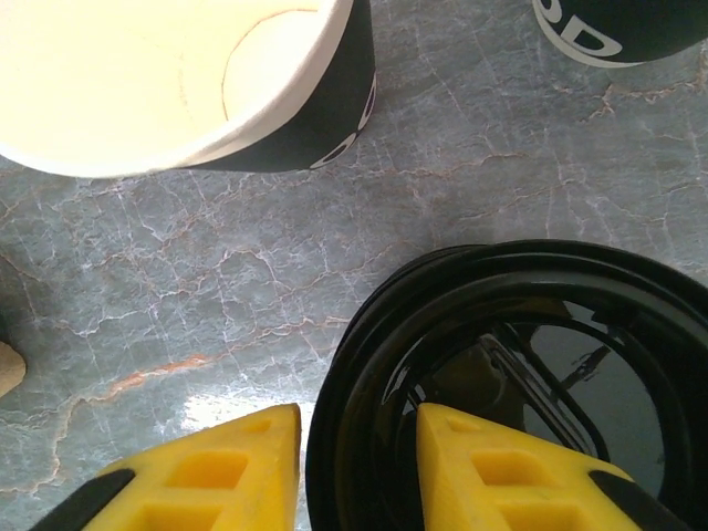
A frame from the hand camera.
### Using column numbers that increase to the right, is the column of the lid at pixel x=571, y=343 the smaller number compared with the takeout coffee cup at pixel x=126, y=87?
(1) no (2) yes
(1) no

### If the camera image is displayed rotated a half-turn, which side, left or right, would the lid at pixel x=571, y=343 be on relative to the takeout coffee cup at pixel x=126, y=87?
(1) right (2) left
(2) left

